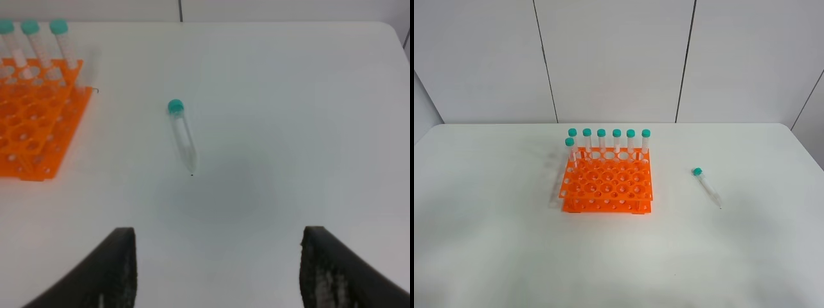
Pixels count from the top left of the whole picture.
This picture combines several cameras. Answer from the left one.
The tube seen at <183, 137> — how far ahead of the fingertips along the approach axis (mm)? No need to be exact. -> Along the tool axis, the tube seen at <183, 137> sits beyond the tool tip by 380 millimetres.
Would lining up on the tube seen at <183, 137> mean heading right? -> No
